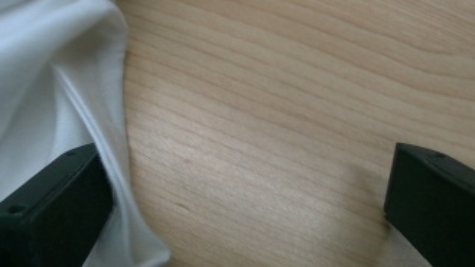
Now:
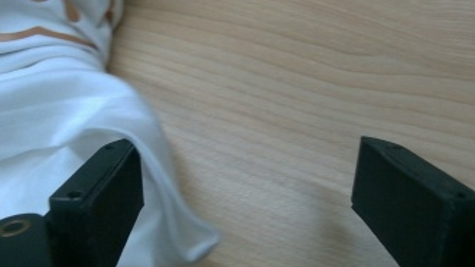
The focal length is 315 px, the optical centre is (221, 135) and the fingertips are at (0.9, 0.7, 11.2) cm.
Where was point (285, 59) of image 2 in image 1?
[349, 51]
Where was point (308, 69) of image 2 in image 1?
[378, 66]
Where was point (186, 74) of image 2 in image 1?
[226, 60]
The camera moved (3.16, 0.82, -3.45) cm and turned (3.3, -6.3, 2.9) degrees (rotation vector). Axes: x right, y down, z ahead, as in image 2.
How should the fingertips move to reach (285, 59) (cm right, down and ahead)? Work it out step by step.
Same point in image 1: (349, 51)
Lens distortion: small
With the camera's turn undone = (349, 51) rotated by (-3.3, 6.3, -2.9) degrees = (385, 59)
Shift in x = 385 - 285 = 100 px
Pixels from centre = 385 - 221 = 164 px
Depth = (focal length * move right - pixels from centre * move ahead) / shift = (315 * 3.16 - 164 * (-3.45)) / 100 = (995.4 - (-565.8)) / 100 = 1561.2 / 100 = 15.6 cm
Right of the camera = (x - centre x) * depth / focal length = (285 - 221) * 15.6 / 315 = 3.2 cm
Down from the camera = (y - centre y) * depth / focal length = (59 - 135) * 15.6 / 315 = -3.8 cm
Offset = (right, down, depth) - fingertips = (3.2, -3.8, 15.6) - (0.9, 0.7, 11.2) = (2.3, -4.5, 4.4) cm
Between the fingers? no
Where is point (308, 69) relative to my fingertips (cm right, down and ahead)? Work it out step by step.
Same point in image 1: (378, 66)
Lens distortion: small
With the camera's turn undone = (378, 66) rotated by (-3.3, 6.3, -2.9) degrees = (418, 72)
Shift in x = 418 - 308 = 110 px
Pixels from centre = 418 - 221 = 197 px
Depth = (focal length * move right - pixels from centre * move ahead) / shift = (315 * 3.16 - 197 * (-3.45)) / 110 = (995.4 - (-679.65)) / 110 = 1675.05 / 110 = 15.2 cm
Right of the camera = (x - centre x) * depth / focal length = (308 - 221) * 15.2 / 315 = 4.2 cm
Down from the camera = (y - centre y) * depth / focal length = (69 - 135) * 15.2 / 315 = -3.2 cm
Offset = (right, down, depth) - fingertips = (4.2, -3.2, 15.2) - (0.9, 0.7, 11.2) = (3.3, -3.9, 4.0) cm
Between the fingers? no
